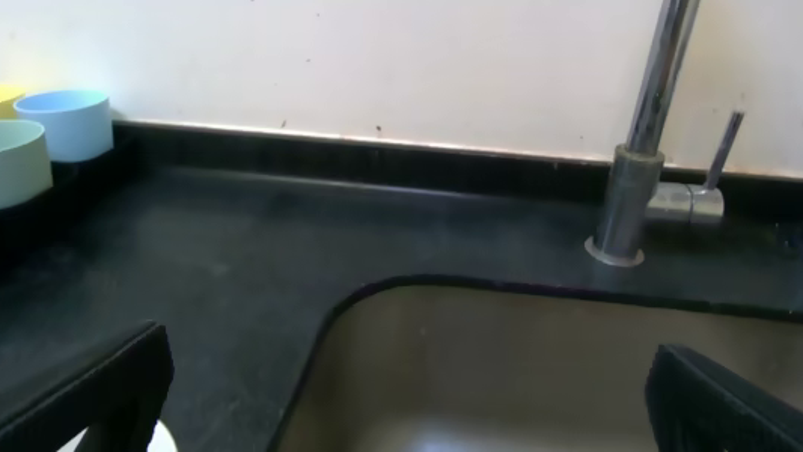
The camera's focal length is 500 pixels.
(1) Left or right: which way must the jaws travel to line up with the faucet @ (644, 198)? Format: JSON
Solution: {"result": "right"}
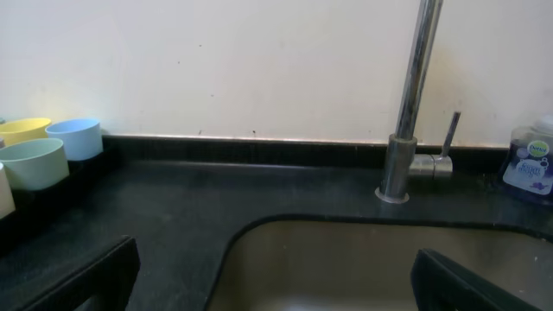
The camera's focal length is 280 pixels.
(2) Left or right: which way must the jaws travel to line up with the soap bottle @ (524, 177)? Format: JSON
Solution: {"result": "right"}
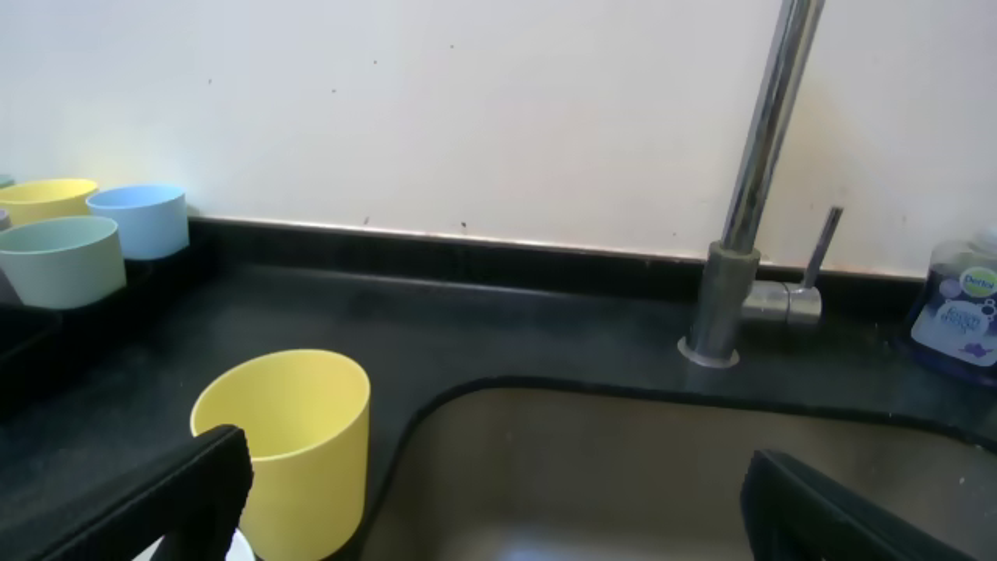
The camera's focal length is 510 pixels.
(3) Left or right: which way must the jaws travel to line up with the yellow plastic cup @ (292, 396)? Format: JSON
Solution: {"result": "left"}
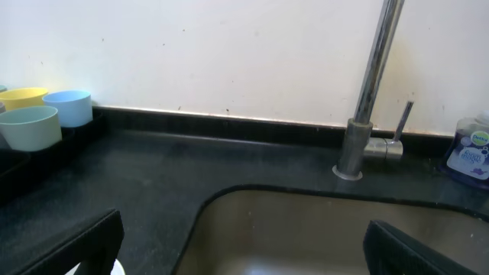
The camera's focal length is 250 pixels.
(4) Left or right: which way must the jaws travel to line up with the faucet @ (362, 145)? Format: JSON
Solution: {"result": "right"}
